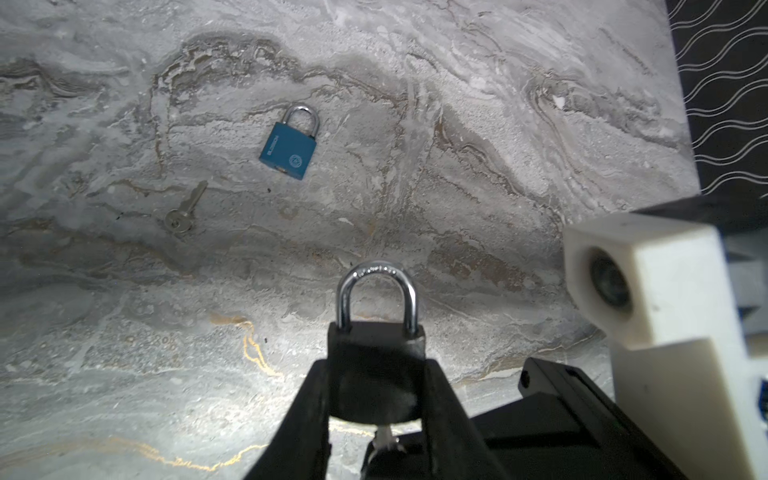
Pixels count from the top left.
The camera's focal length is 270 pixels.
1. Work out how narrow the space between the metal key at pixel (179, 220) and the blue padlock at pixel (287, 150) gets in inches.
1.7
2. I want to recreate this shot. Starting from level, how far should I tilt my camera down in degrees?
70
